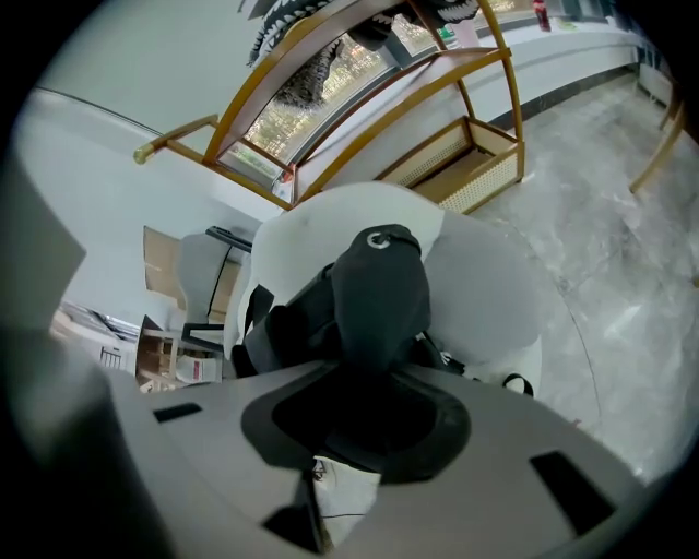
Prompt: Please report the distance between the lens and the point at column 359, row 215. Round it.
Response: Approximately 29 centimeters.

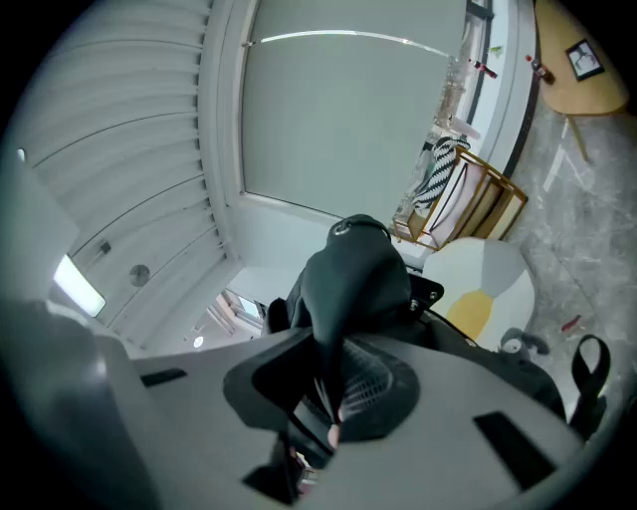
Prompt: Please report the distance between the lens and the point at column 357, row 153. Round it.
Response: Approximately 112 centimeters.

